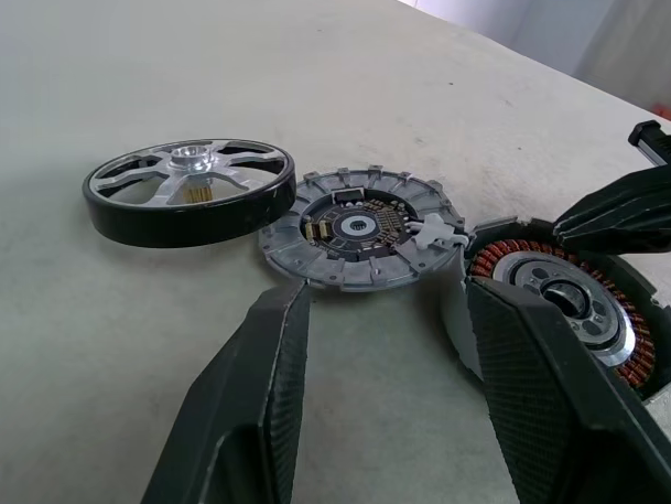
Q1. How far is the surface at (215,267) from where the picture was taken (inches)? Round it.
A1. 7

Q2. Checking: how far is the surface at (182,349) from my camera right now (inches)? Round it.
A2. 6

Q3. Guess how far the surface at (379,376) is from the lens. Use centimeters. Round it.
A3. 16

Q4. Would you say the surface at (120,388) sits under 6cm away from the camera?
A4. No.

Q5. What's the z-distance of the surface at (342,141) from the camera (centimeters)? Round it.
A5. 28

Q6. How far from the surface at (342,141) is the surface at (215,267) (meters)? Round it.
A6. 0.14

